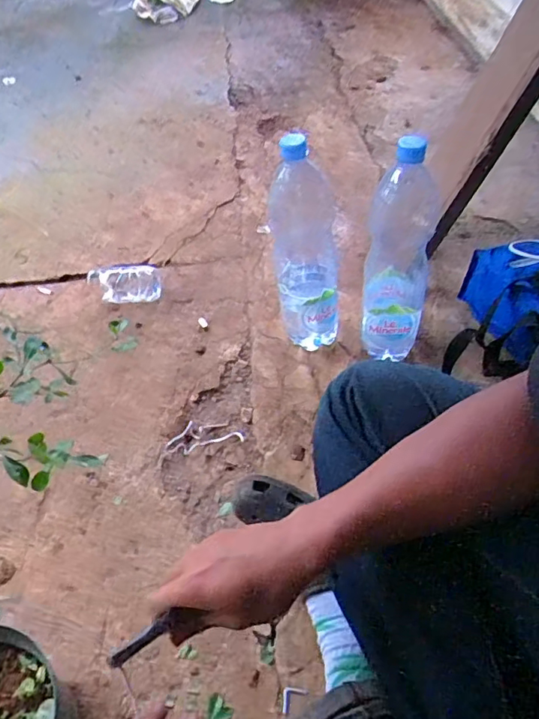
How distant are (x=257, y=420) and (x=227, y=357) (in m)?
0.138

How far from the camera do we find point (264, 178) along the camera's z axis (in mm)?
1249

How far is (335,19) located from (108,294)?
1430 mm

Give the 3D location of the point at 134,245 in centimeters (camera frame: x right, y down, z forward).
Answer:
(-27.9, -23.7, 110.8)

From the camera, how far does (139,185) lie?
125.9 centimetres

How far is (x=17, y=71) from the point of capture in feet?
5.774

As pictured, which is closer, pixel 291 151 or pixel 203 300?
pixel 291 151

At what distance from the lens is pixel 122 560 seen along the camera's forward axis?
26.86 inches

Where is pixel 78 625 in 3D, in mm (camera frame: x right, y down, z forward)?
(-225, 314, 631)

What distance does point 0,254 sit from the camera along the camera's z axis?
111.5cm

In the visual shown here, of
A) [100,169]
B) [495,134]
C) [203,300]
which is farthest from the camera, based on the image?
[100,169]

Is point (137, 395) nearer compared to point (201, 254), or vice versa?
point (137, 395)

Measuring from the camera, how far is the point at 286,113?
4.834 feet

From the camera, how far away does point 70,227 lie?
116.5cm

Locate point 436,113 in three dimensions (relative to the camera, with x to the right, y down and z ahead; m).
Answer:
(0.433, -0.637, 1.388)

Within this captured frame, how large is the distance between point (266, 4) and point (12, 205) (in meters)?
1.394

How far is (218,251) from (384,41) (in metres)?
1.085

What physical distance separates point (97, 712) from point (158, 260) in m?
0.755

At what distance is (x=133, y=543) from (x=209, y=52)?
1603 millimetres

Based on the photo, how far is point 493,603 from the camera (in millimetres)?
463

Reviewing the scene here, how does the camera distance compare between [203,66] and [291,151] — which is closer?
[291,151]

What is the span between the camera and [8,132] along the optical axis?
5.009ft

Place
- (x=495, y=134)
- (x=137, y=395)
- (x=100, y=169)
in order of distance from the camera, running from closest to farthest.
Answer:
(x=495, y=134)
(x=137, y=395)
(x=100, y=169)
